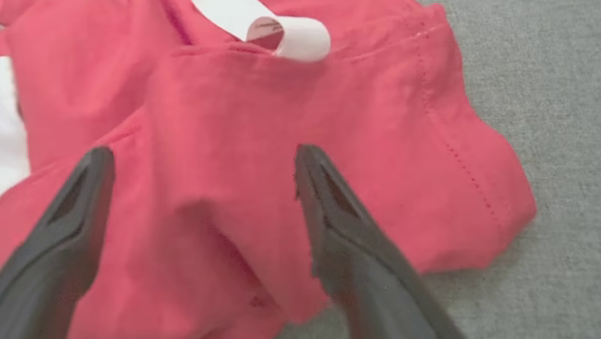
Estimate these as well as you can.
Question: What distance separates the garment near (x=221, y=94) from the camera?
[1] 121 mm
[2] 176 mm
[3] 257 mm
Answer: 1

Question: What distance separates the point at (x=498, y=61) from the camera?
[1] 213 mm
[2] 83 mm
[3] 133 mm
Answer: 1

Question: What distance separates the point at (x=21, y=212) from the camera?
[1] 232 mm
[2] 118 mm
[3] 60 mm
Answer: 2

Question: What distance separates the point at (x=343, y=294) from the camera?
[1] 10 mm
[2] 85 mm
[3] 21 mm
[4] 42 mm
Answer: 2

Question: What distance separates the point at (x=573, y=330) from the camera?
[1] 30 mm
[2] 89 mm
[3] 51 mm
[4] 154 mm
Answer: 4

